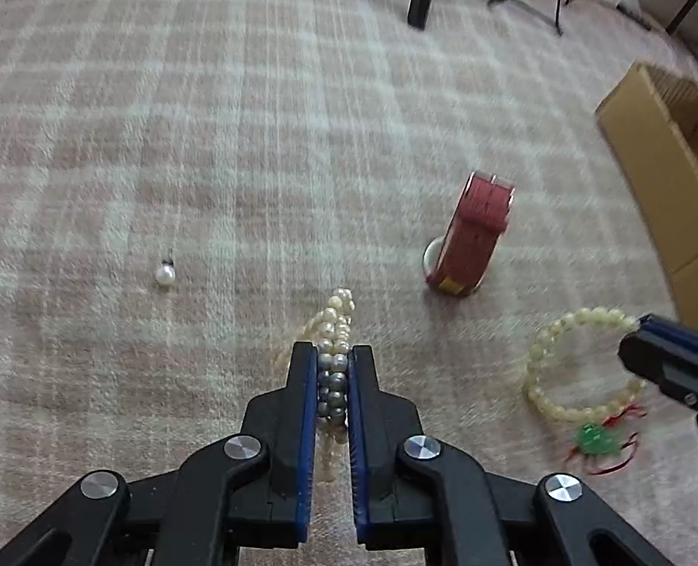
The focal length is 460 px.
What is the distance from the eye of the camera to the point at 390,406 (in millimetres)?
93

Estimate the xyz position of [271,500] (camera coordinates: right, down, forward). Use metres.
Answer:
(-0.012, 0.035, 0.067)

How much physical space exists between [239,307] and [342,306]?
0.069 m

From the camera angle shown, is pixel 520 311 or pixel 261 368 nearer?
pixel 261 368

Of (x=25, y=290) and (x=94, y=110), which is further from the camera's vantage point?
(x=94, y=110)

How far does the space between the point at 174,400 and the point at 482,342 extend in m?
0.140

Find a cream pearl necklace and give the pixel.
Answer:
(332, 323)

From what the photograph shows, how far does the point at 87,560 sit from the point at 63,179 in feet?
0.640

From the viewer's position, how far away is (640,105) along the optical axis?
0.267 metres

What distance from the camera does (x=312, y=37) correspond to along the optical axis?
0.272 m

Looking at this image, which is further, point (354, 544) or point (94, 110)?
point (94, 110)

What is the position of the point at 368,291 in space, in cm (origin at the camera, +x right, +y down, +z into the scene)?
(0.9, 0.4, 20.8)

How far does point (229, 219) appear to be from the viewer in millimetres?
204

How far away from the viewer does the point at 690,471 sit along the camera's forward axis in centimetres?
21.4

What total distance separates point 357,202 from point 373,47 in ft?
0.441

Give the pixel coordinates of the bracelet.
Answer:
(558, 360)

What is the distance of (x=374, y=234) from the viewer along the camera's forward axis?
22.2cm

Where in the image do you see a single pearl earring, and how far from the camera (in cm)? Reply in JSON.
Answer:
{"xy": [165, 275], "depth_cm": 18.2}

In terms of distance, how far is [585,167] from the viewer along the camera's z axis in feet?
0.953

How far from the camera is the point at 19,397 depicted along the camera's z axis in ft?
0.480
